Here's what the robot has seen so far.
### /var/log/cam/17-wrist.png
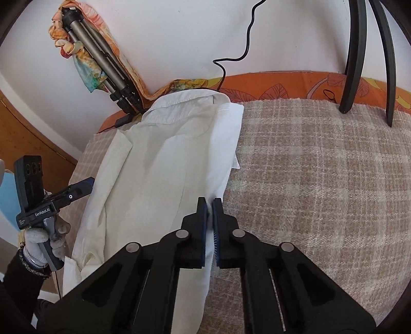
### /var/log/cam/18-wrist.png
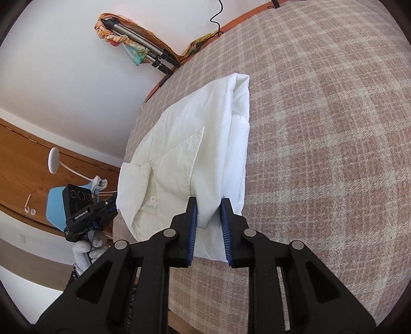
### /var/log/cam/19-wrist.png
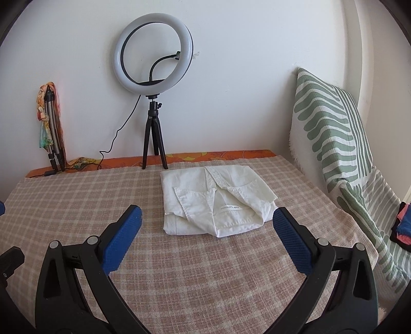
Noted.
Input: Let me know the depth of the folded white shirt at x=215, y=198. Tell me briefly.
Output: 34.4 cm or so.
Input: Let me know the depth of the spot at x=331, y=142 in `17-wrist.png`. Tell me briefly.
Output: The depth is 11.1 cm.
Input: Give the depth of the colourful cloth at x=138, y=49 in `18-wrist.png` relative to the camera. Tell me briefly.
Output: The depth is 36.8 cm.
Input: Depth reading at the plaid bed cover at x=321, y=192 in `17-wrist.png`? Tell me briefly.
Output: Roughly 9.8 cm from the viewpoint.
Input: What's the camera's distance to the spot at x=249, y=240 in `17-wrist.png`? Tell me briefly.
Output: I'd estimate 6.8 cm.
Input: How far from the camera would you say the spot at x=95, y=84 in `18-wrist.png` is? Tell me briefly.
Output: It's 56.6 cm away.
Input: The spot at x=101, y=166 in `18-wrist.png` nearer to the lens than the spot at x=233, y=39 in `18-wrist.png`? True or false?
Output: false
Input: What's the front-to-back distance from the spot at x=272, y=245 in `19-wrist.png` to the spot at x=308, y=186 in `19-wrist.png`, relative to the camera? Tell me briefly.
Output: Estimated 17.5 cm.
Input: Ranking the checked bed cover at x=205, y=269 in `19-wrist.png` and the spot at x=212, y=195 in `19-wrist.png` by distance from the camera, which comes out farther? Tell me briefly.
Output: The spot at x=212, y=195 in `19-wrist.png`, by depth.
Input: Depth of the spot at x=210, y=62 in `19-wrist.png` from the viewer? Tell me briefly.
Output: Maybe 45.4 cm.
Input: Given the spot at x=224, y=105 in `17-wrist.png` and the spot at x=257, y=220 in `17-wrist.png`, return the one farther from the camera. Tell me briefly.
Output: My answer is the spot at x=224, y=105 in `17-wrist.png`.
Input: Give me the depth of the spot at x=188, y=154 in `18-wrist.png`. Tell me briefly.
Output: Its depth is about 13.6 cm.
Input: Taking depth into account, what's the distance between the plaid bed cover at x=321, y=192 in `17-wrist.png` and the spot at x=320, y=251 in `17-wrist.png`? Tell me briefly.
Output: About 4.5 cm apart.
